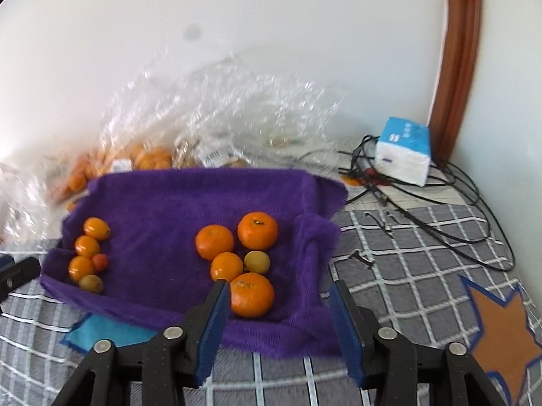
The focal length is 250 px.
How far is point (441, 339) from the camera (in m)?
0.18
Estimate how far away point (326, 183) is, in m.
0.31
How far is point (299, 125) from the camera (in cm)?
37.1
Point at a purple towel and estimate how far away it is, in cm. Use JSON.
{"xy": [156, 276], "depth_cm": 23.9}
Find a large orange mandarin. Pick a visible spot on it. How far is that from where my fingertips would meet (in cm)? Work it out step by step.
Where the fingertips would meet: pixel (282, 290), depth ≈ 12.9 cm
Large orange mandarin: pixel (256, 229), depth ≈ 24.5 cm
Forward = object depth - fingertip depth = 24.5 - 12.9 = 11.6 cm
Right of the fingertips ≈ -2.5 cm
Down from the fingertips ≈ -3.0 cm
Straight-line distance = √(forward² + right² + down²) = √(11.6² + (-2.5)² + (-3.0)²) = 12.2 cm
